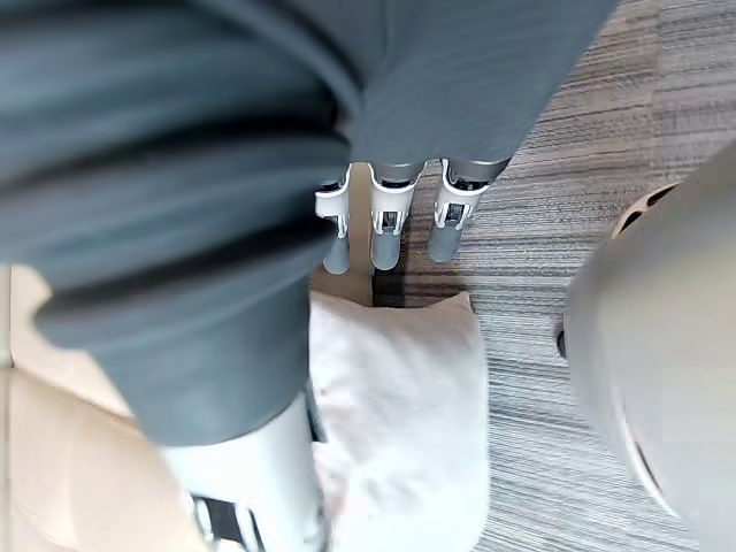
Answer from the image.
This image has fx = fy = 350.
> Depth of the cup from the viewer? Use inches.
Not in this picture.
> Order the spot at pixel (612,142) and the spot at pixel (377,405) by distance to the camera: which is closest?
The spot at pixel (377,405).
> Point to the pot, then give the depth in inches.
Not found.
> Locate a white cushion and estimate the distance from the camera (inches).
(403,401), 15 inches
